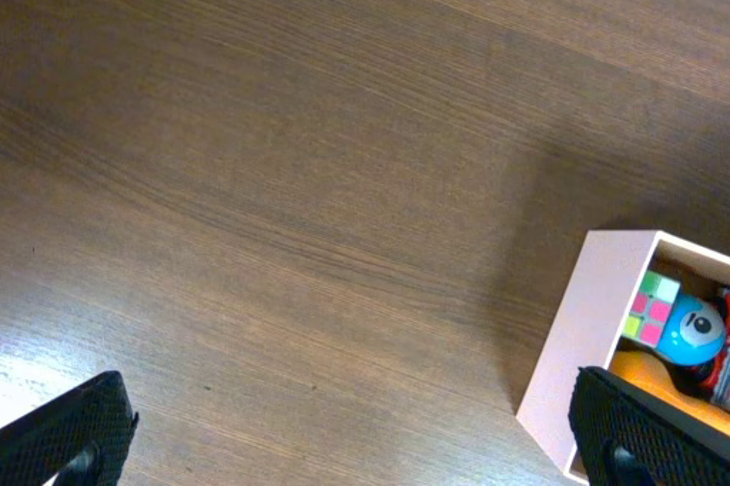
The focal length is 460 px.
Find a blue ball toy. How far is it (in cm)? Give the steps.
Location: (692, 341)
Edge pixels: (683, 363), (706, 304)
Apparent size = √((706 - 683)² + (363 - 304)²) = 63 px
Real size ≈ 5.2 cm
Depth = focal length × real size / apparent size = 460 × 5.2 / 63 = 38.0 cm
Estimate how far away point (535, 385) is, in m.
0.412
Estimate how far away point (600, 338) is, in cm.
33.9
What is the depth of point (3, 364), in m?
0.433
